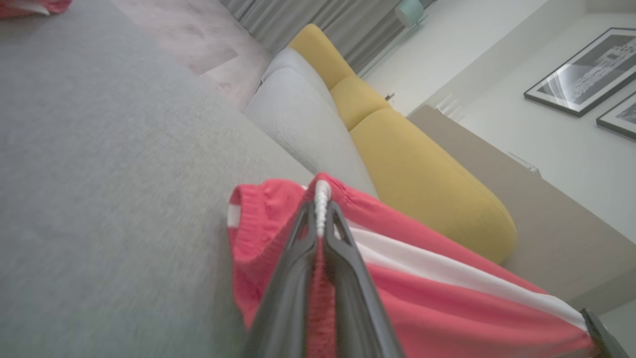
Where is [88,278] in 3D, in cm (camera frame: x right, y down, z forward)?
(-11.2, 4.3, 11.4)

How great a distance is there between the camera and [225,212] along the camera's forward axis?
205 millimetres

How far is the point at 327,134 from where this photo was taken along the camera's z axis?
2.781 feet

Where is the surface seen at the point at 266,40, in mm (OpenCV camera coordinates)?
(-680, -1961, 3144)

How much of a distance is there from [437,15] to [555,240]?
2979 mm

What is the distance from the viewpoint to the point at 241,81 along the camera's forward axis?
5.407ft

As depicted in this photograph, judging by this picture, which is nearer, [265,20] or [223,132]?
[223,132]

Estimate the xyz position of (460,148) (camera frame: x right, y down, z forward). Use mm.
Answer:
(788, -228, 1330)

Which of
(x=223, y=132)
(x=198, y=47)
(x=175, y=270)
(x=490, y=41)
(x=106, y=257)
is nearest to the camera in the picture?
(x=106, y=257)

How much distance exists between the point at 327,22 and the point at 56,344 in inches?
147.59

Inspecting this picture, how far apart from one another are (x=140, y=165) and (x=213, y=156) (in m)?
0.074

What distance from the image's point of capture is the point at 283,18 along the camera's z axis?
9.926 feet

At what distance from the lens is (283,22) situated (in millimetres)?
3055

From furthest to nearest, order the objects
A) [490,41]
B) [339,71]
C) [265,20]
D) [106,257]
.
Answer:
[265,20] → [339,71] → [490,41] → [106,257]

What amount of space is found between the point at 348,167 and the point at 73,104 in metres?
0.695

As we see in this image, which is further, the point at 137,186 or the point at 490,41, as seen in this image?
the point at 490,41

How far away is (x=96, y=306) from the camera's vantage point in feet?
0.363

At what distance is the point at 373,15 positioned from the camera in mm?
3094

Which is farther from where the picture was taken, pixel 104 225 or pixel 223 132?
pixel 223 132

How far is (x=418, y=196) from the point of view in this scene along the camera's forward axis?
0.916m

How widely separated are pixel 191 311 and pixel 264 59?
3.006m

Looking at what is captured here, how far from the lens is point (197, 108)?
277 mm

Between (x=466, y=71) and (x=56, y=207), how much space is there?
7.253 ft
